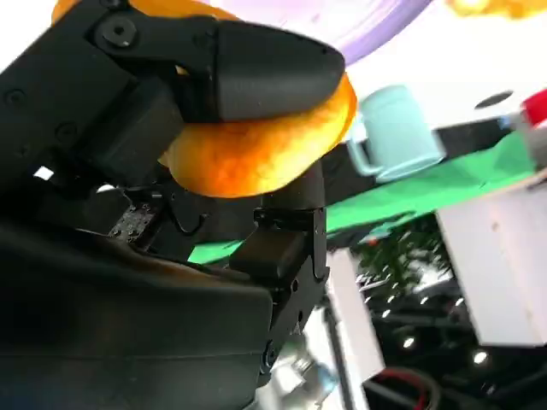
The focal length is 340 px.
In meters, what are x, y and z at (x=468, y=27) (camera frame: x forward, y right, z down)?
(0.310, 0.182, -0.169)

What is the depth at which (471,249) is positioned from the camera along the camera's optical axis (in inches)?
105.38

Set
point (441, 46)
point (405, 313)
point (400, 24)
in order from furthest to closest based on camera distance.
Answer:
point (405, 313) > point (441, 46) > point (400, 24)

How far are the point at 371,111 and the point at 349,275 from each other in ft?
8.499

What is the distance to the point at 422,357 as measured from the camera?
4.426 meters

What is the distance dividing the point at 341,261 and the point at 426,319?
103.20 inches

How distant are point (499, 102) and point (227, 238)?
0.557m

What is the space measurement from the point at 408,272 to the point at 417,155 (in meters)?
4.724

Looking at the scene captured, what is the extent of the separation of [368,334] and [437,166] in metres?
2.277

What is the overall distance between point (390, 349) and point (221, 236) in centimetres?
450.3

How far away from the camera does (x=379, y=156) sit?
383mm

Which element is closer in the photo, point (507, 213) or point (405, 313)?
point (507, 213)

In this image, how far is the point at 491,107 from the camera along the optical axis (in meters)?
0.569

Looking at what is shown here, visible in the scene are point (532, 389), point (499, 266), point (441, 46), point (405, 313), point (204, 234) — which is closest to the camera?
point (441, 46)

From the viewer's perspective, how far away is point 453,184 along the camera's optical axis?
2.878ft

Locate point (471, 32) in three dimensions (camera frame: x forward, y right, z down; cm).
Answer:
(31.8, 18.9, -17.0)

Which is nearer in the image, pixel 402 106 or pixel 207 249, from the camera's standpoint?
pixel 402 106

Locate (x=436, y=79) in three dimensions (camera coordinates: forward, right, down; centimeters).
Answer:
(40.1, 19.6, -15.6)

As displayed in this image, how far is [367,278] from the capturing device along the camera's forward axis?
455.5cm

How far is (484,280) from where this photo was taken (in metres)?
2.611

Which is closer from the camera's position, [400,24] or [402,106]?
[400,24]

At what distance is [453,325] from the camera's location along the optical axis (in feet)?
14.713

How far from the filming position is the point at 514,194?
2581mm
